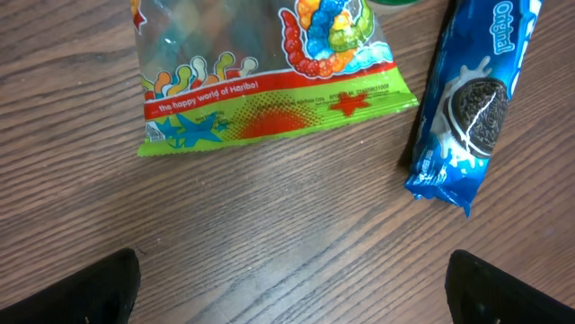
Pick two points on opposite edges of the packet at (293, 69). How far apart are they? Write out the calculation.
Real size ~ 12.2 cm
Endpoints: (141, 77), (395, 65)
Size in the image = sqrt((395 - 141)**2 + (77 - 65)**2) = 254 px
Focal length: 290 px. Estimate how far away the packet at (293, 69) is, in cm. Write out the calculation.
Depth = focal length * real size / size in the image = 290 * 12.2 / 254 = 13.9 cm
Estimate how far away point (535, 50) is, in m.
0.22
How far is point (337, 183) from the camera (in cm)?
19.7
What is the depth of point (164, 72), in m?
0.14
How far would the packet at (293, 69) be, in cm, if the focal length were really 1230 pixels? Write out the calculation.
Depth = focal length * real size / size in the image = 1230 * 12.2 / 254 = 59.1 cm
